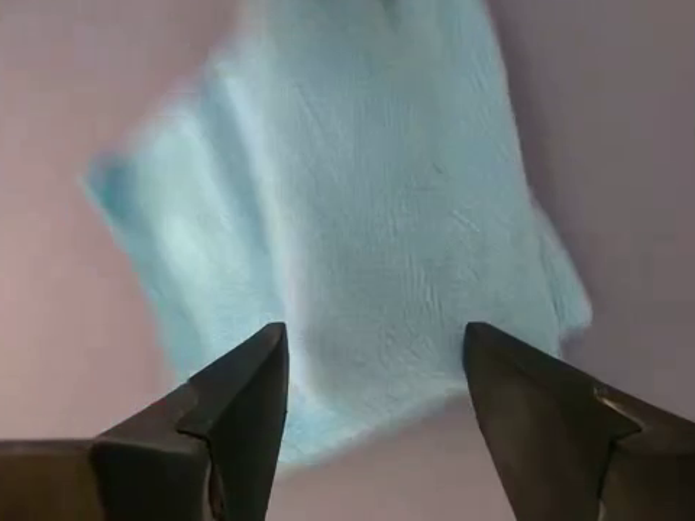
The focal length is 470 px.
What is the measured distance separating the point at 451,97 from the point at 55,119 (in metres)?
0.198

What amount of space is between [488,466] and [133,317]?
0.493ft

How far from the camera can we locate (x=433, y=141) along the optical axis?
0.443 ft

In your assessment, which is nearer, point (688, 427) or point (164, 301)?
point (688, 427)

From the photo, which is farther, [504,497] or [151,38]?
[151,38]

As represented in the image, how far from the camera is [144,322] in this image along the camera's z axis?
7.64 inches

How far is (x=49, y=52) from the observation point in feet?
0.751

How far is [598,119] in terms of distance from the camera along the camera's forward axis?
123 millimetres

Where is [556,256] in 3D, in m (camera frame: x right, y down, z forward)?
(0.055, -0.001, 0.125)

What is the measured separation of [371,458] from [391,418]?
0.053ft

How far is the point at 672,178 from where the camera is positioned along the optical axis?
11.5 centimetres

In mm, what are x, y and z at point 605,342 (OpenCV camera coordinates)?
(65, 21, 120)

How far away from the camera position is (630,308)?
0.118 m

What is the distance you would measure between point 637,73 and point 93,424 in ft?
0.792

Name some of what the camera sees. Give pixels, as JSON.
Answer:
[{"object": "towel", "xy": [343, 217]}]

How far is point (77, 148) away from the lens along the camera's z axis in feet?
0.712

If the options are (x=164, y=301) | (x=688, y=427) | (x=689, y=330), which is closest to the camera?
(x=688, y=427)

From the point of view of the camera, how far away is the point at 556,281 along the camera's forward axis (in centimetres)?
12.5
